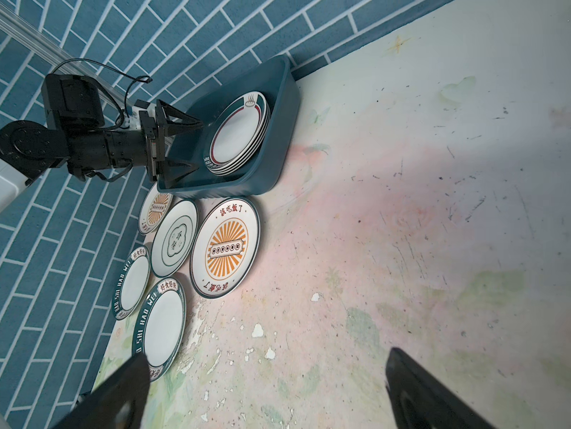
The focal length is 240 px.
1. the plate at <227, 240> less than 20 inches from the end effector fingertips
yes
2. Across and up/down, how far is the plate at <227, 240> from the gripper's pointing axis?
left by 2.5 inches, then down by 5.7 inches
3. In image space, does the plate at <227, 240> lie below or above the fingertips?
above
